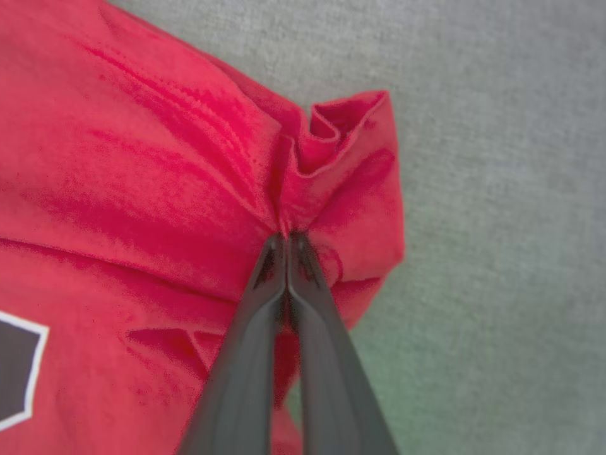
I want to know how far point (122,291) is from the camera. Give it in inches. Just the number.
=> 3.7
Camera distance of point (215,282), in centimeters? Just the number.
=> 9.6
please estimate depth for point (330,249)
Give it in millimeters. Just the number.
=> 96
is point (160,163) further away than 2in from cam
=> yes
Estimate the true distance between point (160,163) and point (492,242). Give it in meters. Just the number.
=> 0.109
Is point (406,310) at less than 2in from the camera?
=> no
